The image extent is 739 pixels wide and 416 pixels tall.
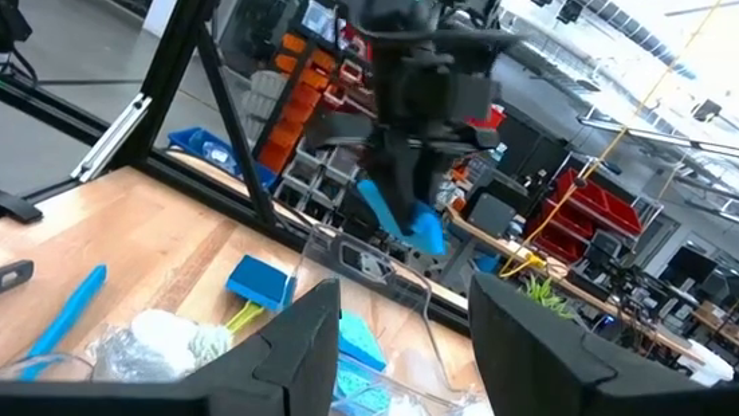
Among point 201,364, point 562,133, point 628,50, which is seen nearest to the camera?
point 201,364

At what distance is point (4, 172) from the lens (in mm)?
1799

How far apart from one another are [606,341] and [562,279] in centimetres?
247.0

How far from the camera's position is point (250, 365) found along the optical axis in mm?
61

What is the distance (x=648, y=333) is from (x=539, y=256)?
27.83 inches

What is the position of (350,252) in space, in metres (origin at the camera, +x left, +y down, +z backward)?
(0.029, 0.069, -0.659)

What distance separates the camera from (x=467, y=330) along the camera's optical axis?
743 millimetres

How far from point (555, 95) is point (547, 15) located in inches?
36.40

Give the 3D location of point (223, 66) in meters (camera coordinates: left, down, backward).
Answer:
(0.208, -0.201, -0.610)

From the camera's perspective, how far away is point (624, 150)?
4.856 meters

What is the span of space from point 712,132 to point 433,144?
5.108 metres

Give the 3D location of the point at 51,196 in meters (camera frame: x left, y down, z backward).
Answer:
(0.352, -0.013, -0.463)

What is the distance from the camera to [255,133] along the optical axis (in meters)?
2.523

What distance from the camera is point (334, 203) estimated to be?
2.266 metres

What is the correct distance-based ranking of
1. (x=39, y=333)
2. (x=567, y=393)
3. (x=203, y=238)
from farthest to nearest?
(x=203, y=238)
(x=39, y=333)
(x=567, y=393)

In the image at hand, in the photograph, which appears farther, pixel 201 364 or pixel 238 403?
pixel 201 364

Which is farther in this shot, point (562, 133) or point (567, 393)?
point (562, 133)

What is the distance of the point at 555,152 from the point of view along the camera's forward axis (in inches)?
181.01

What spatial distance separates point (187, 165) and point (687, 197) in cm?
552.2

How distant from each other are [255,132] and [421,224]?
2305 millimetres

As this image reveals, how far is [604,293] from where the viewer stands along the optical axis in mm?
2457

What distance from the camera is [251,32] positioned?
4.547 metres
